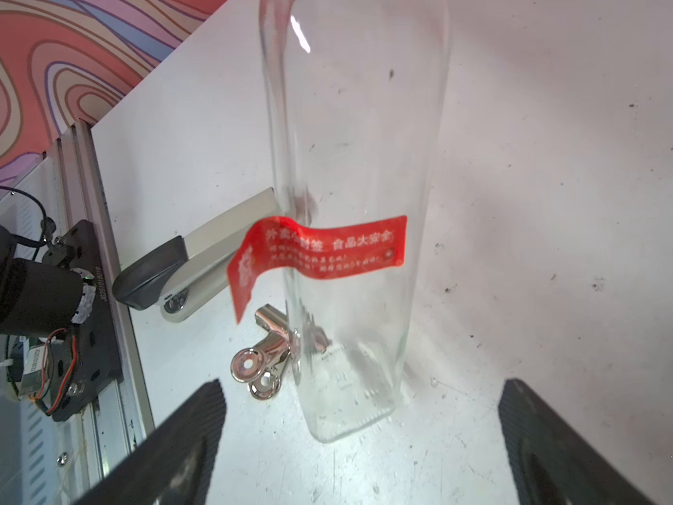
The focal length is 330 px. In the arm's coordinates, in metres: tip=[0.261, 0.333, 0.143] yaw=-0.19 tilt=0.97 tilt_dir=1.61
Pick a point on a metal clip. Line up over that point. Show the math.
Metal clip: pixel (258, 364)
Spot straight below the gripper: (431, 396)
Gap right in the image ~ -0.114 m
Gap up in the image ~ 0.018 m
Image right, in the arm's axes = (cos(yaw), sin(yaw)) = (cos(-0.19), sin(-0.19)) = (0.982, -0.189)
Image up, in the arm's axes = (-sin(yaw), cos(yaw)) = (0.189, 0.982)
Move = gap right * image right + gap up * image up = -0.114 * (0.982, -0.189) + 0.018 * (0.189, 0.982) = (-0.109, 0.039) m
New position = tip + move = (0.261, 0.333) + (-0.109, 0.039) = (0.152, 0.372) m
Distance to move = sqrt((-0.109)**2 + 0.039**2) = 0.116 m
Lined up before moving (within 0.02 m)? 0.116 >= 0.02, so no
